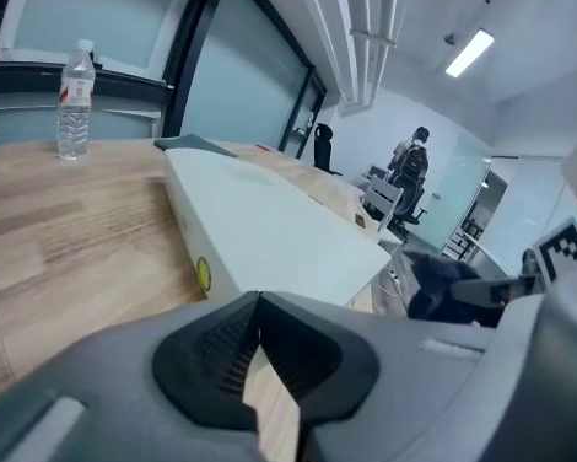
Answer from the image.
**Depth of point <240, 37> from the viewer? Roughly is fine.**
Maybe 82 cm.

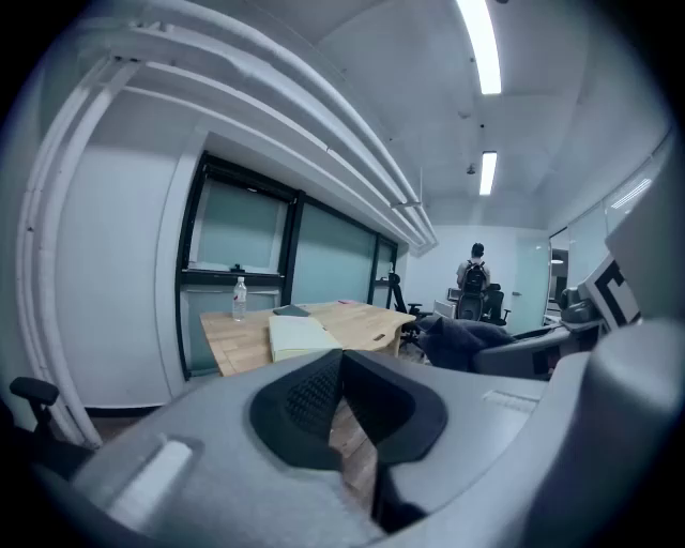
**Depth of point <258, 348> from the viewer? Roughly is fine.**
Maybe 54 cm.

